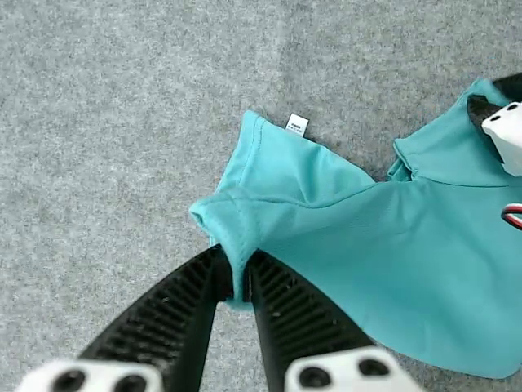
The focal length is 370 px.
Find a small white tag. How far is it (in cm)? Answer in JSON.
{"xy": [298, 124], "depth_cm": 30.9}
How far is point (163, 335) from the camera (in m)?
0.088
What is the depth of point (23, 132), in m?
0.366
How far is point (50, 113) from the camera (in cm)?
36.1
